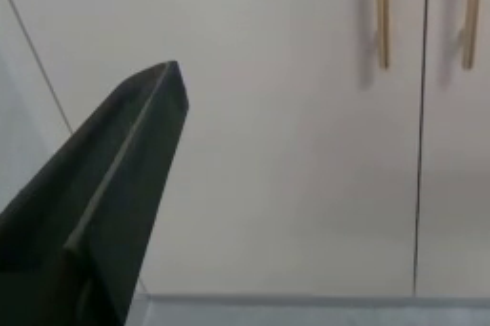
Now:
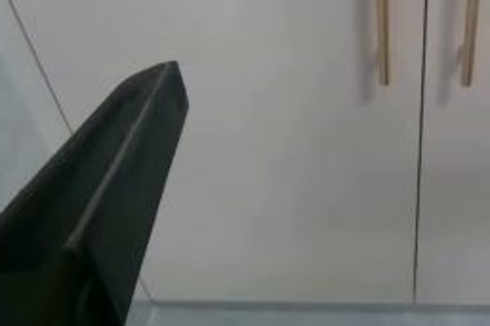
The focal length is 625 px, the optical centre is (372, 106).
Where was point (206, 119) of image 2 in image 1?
[207, 114]
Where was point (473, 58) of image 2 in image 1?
[474, 43]
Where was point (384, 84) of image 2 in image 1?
[383, 68]
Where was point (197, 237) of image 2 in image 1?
[193, 229]
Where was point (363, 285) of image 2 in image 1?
[362, 278]
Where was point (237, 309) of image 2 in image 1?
[234, 305]
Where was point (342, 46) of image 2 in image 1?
[341, 30]
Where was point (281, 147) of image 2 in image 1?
[279, 135]
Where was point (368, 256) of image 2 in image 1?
[368, 249]
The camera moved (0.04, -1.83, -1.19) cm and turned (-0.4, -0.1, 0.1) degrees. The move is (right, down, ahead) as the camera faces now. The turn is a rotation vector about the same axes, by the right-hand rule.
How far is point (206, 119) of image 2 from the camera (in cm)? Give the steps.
Same point in image 1: (207, 114)
Lens distortion: small
With the camera's turn undone = (207, 114) rotated by (0.4, 0.1, -0.1) degrees = (208, 110)
Disparity in y = 110 - 119 = -9 px, too small to triangulate
Depth by eye ~ 68.4 cm
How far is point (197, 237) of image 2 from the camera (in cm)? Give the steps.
Same point in image 1: (193, 229)
Lens distortion: small
With the camera's turn undone = (193, 229) rotated by (0.4, 0.1, -0.1) degrees = (195, 225)
Disparity in y = 225 - 237 = -12 px
Pixels from centre = 225 - 106 = 119 px
Depth = (focal length * move down - pixels from centre * move ahead) / disparity = (625 * (-1.83) - 119 * (-1.19)) / (-12) = (-1143.75 - (-141.61)) / (-12) = -1002.14 / (-12) = 83.5 cm
